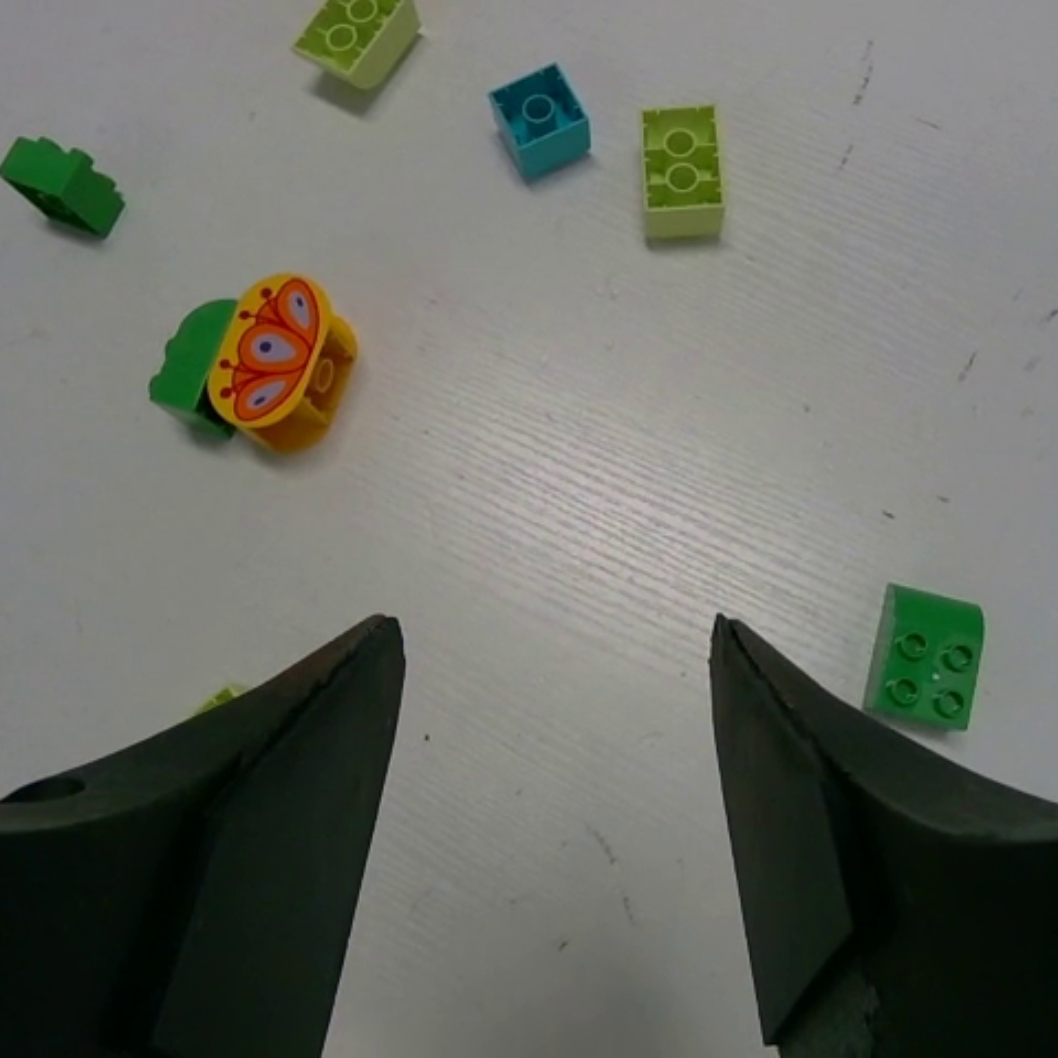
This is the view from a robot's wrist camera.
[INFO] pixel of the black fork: No black fork visible.
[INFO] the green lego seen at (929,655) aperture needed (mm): 34
